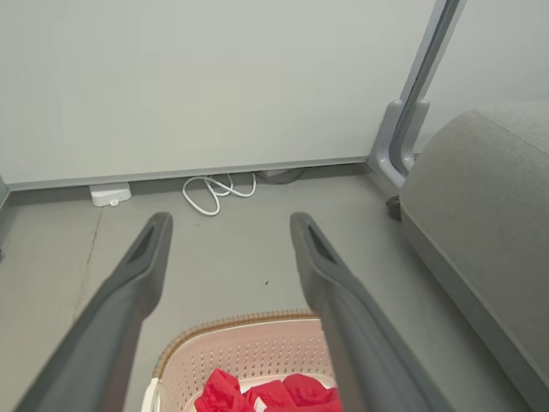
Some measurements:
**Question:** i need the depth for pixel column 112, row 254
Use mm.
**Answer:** 616 millimeters

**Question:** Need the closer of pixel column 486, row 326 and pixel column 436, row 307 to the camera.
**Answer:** Pixel column 486, row 326

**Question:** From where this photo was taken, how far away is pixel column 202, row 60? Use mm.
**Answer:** 584 millimeters

